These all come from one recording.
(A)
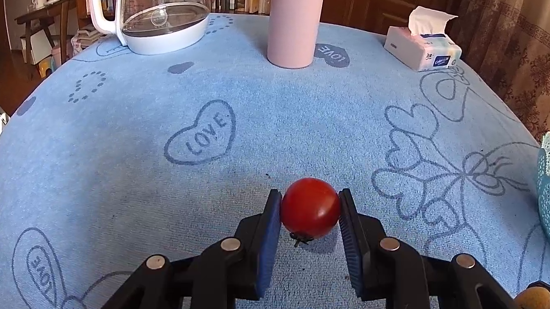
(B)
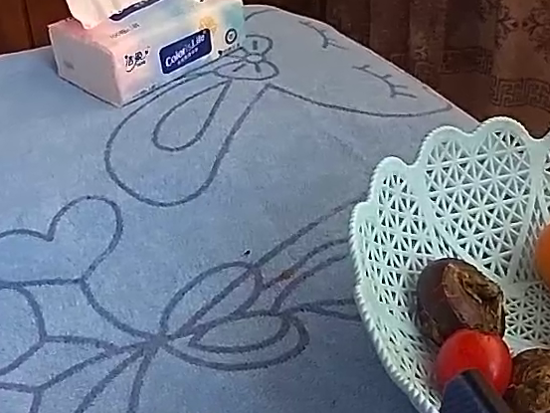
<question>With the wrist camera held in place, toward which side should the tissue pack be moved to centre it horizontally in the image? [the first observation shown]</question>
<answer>left</answer>
